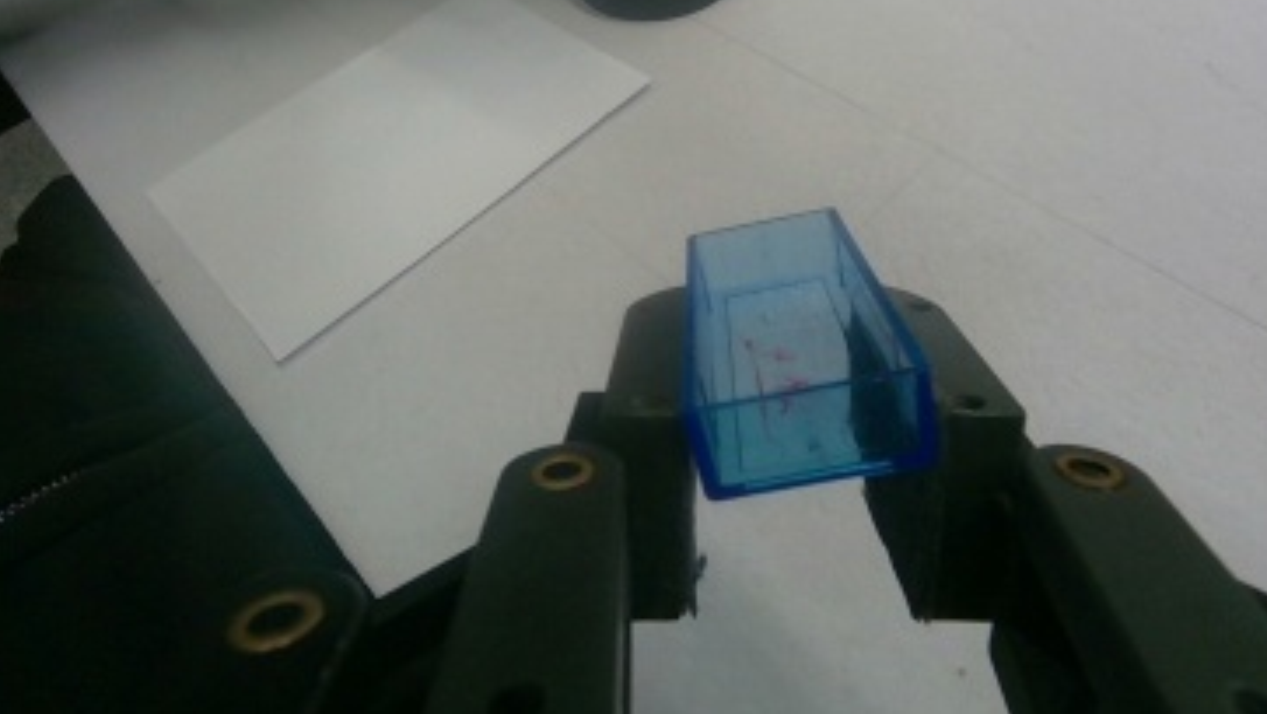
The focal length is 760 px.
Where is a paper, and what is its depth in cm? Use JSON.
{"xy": [327, 194], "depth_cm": 25.3}
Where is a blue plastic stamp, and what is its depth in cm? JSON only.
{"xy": [806, 397], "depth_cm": 7.6}
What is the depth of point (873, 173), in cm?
23.6
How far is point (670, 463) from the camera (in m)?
0.077
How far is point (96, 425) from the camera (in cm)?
20.8
